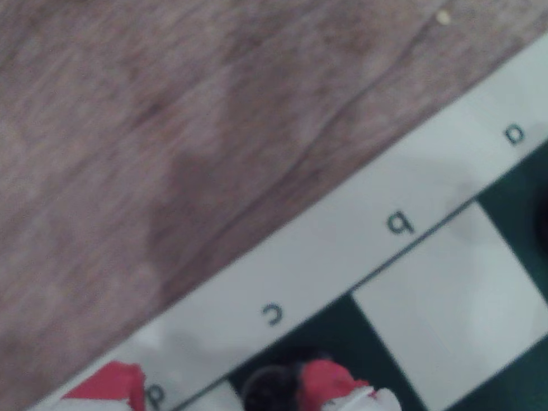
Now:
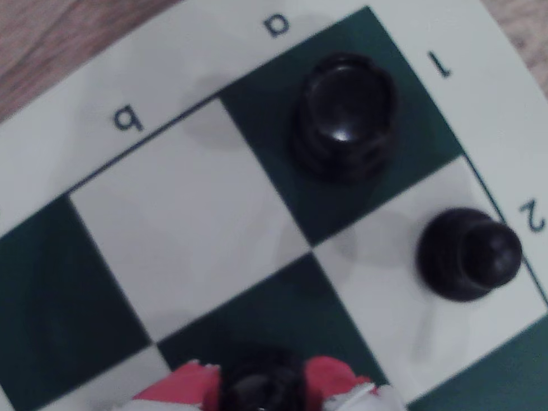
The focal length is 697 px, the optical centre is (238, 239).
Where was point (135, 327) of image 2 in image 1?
[417, 404]
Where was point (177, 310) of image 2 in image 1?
[453, 386]
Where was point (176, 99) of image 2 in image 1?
[440, 204]
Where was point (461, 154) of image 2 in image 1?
out of view
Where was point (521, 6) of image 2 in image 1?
out of view
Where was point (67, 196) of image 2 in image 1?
[350, 295]
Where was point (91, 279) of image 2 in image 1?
[376, 366]
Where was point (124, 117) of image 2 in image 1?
[396, 222]
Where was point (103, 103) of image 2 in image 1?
[375, 209]
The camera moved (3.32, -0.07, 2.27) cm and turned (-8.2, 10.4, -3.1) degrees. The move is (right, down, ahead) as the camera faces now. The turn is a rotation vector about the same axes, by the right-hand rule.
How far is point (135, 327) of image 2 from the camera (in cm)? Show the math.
Match in image 1: (417, 404)
Lens distortion: too large to triangulate
Depth ≈ 14.4 cm
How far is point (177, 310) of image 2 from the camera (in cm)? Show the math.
Match in image 1: (453, 386)
Lens distortion: too large to triangulate
Depth ≈ 14.3 cm
